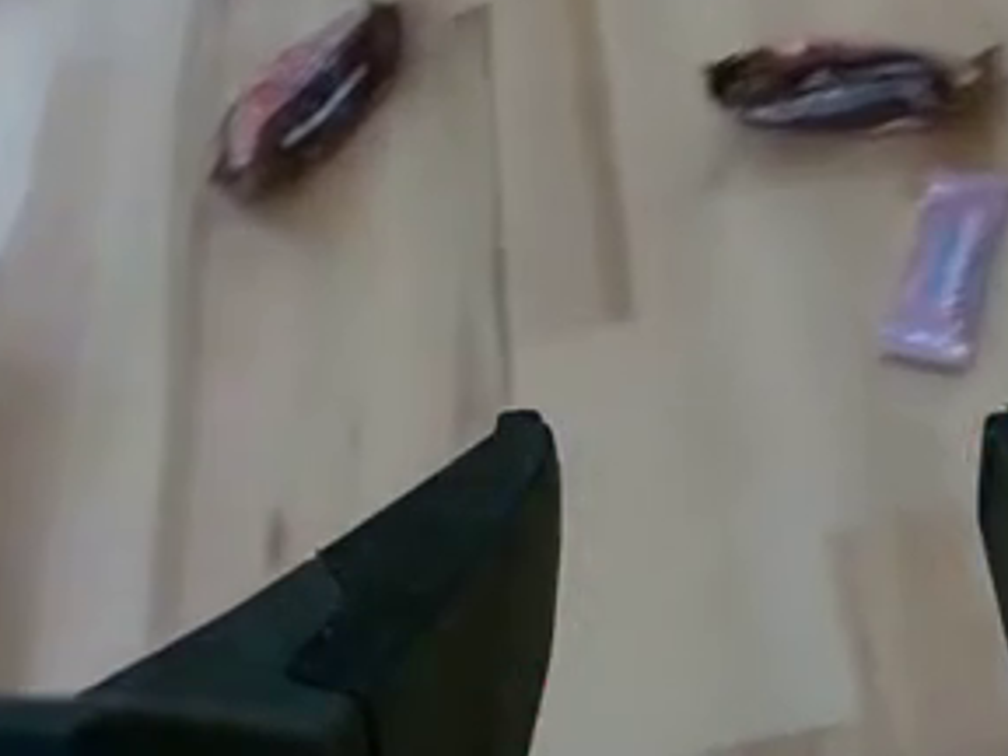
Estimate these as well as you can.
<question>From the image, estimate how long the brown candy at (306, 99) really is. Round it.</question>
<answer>4 inches</answer>
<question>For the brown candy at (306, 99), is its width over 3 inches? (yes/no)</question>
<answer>No</answer>
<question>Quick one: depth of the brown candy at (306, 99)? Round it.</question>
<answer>16 inches</answer>
